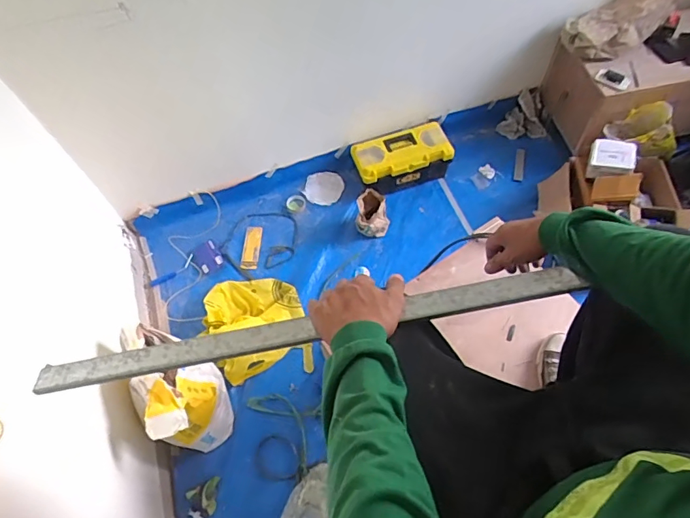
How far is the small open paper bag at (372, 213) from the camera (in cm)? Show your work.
Endpoints: (372, 188), (372, 238)
Real size: about 19.5 cm
Size in pixels = 238 - 188 = 50 px
Focal length: about 460 px
Distance from the camera = focal length * real size / size in pixels = 460 * 19.5 / 50 = 179.4 cm
